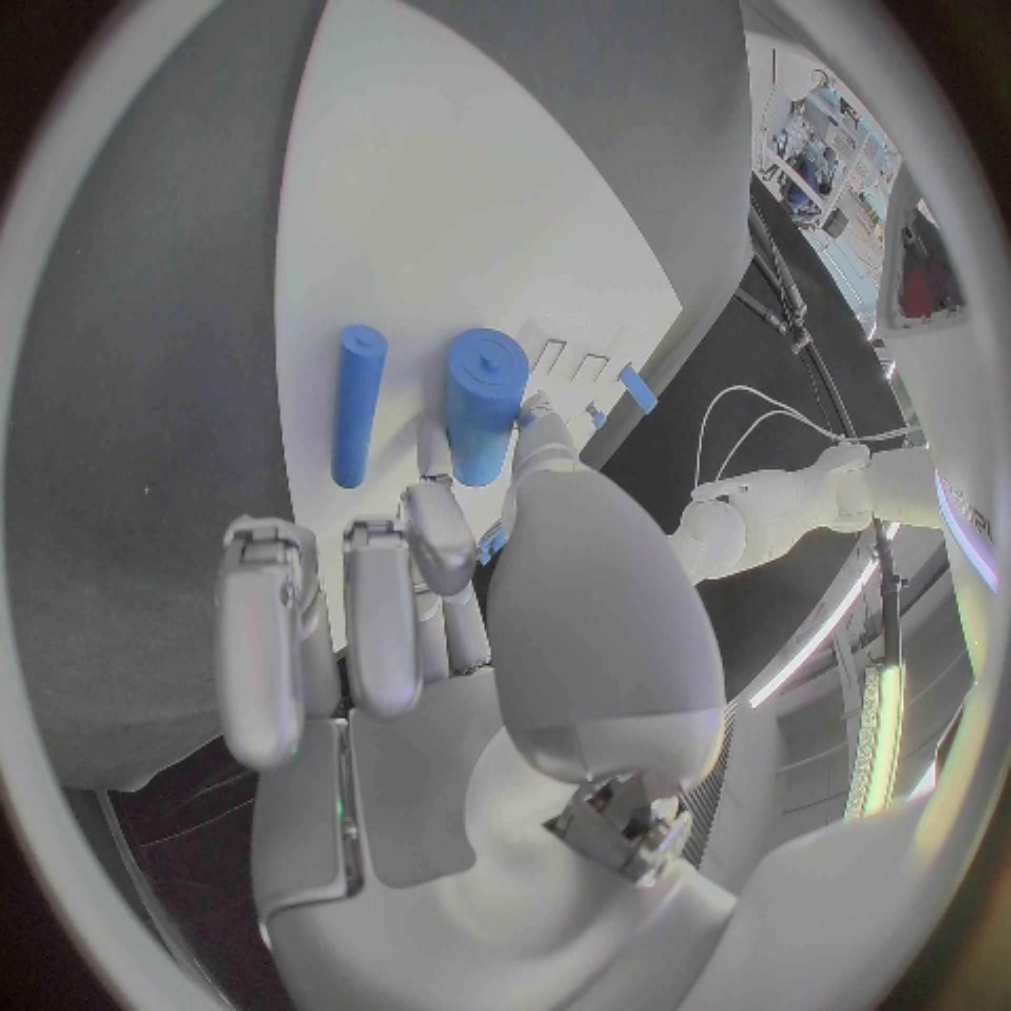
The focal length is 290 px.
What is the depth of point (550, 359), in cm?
14.2
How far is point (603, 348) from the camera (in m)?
0.20
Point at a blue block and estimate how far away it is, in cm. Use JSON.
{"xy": [363, 348], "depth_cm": 7.0}
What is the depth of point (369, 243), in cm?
6.0
